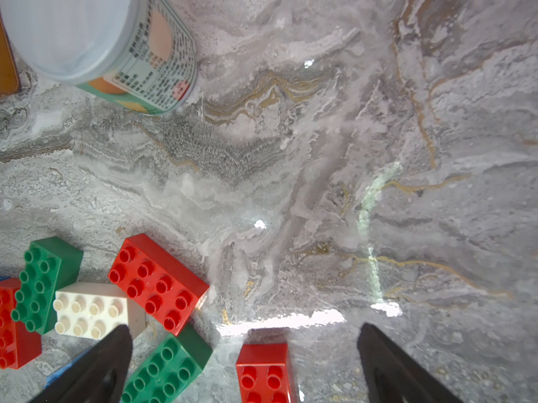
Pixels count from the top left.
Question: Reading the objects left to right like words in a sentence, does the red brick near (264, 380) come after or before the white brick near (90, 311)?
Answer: after

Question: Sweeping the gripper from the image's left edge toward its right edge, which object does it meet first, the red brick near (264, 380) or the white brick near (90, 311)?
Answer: the white brick

